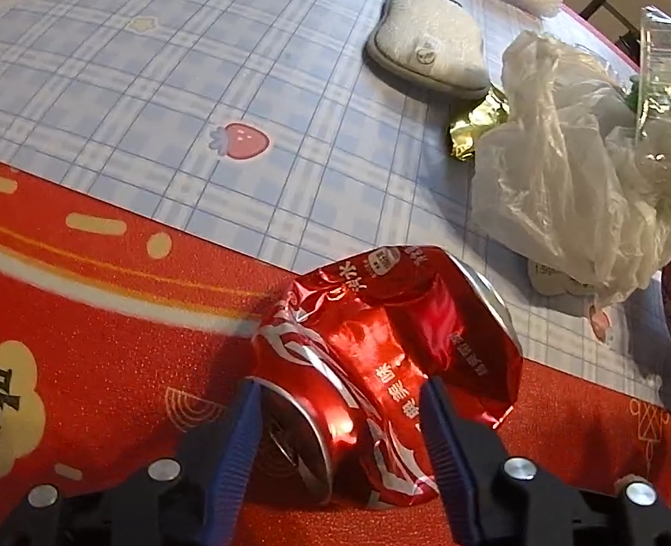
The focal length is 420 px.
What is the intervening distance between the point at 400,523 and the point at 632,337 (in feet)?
0.761

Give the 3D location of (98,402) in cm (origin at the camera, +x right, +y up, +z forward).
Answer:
(-9.3, -5.0, 14.1)

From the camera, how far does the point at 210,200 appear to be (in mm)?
188

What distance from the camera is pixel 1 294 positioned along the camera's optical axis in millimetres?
139

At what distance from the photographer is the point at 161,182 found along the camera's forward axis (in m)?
0.183

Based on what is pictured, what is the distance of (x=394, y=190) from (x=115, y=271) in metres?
0.148

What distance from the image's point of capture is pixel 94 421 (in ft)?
0.450

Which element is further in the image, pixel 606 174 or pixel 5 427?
pixel 606 174

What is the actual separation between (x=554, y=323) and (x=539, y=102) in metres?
0.131

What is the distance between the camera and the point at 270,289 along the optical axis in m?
0.182

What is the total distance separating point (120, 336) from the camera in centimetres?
15.3

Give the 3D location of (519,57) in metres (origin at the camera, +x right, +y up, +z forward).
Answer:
(0.107, 0.127, 0.207)

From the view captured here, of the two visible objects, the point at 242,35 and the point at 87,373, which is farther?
the point at 242,35

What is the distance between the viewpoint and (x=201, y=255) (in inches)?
6.98

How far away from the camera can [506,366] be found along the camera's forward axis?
145 mm

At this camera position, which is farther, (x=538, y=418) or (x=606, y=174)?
(x=538, y=418)

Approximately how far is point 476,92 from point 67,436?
30.3 cm

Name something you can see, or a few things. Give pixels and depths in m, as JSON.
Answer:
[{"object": "crushed red drink can", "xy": [391, 327], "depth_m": 0.146}, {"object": "gold wrapper", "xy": [470, 125], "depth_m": 0.257}, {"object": "white padded pouch", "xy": [428, 40], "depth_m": 0.255}, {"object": "table", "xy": [69, 53], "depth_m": 0.190}]
